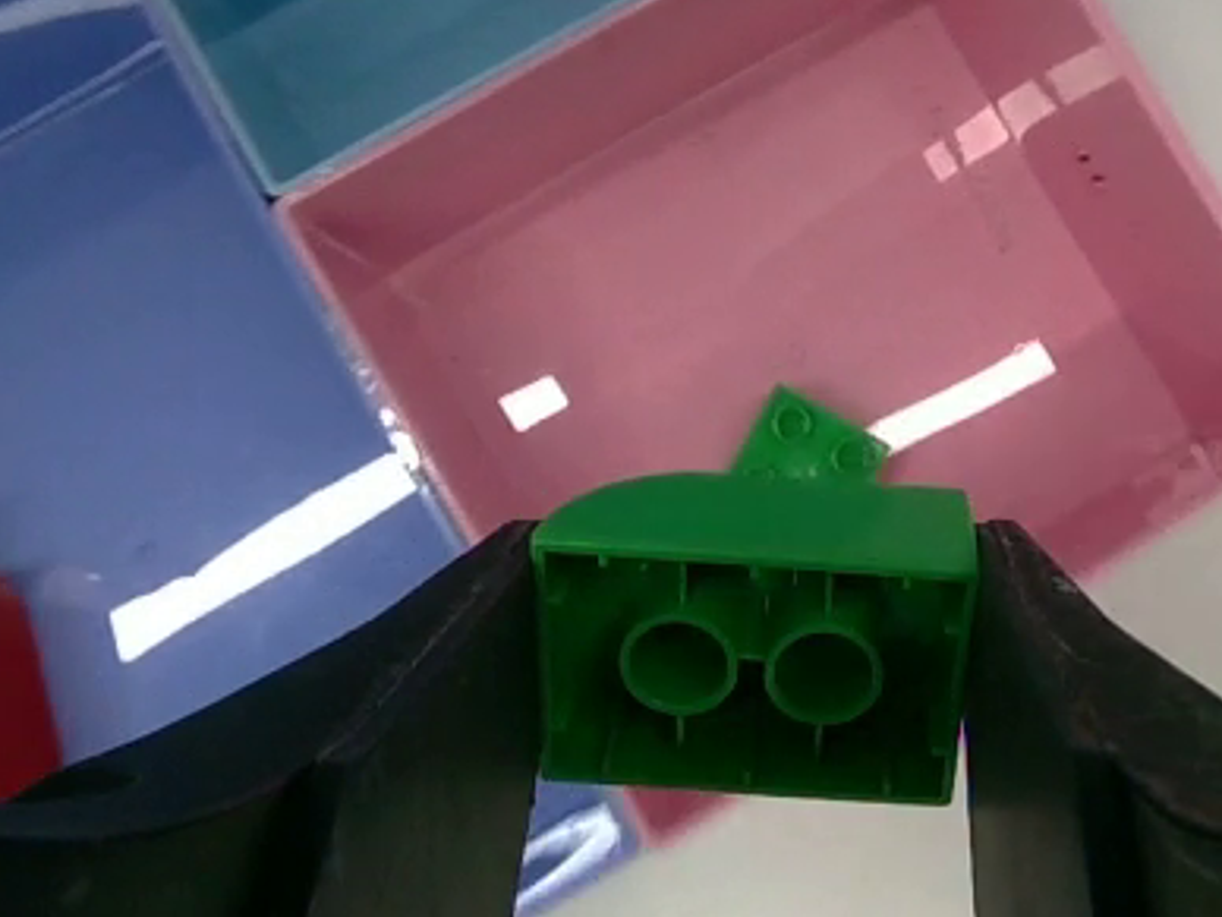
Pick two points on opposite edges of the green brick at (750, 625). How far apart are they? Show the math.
Real size: about 3.4 cm
Edges: (740, 789), (759, 480)
Size in pixels = sqrt((759 - 740)^2 + (789 - 480)^2) = 310 px
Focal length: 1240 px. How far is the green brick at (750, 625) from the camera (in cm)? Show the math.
Depth = focal length * real size / size in pixels = 1240 * 3.4 / 310 = 13.6 cm
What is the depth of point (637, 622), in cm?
12.9
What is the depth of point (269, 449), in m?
0.30
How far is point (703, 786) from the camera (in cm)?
13.8
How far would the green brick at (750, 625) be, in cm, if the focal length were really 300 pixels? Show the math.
Depth = focal length * real size / size in pixels = 300 * 3.4 / 310 = 3.3 cm
